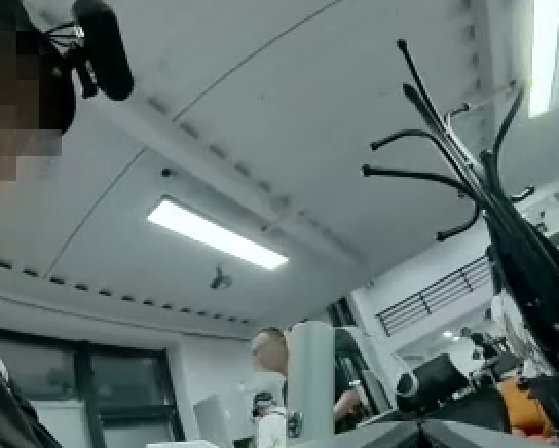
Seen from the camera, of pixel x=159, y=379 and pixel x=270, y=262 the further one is pixel x=159, y=379.
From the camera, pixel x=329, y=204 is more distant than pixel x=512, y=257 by 8.0 feet.
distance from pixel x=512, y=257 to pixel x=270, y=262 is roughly 7.5 feet
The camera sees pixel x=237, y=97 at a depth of 6.3 feet.
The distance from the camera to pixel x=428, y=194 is 9.9 feet.
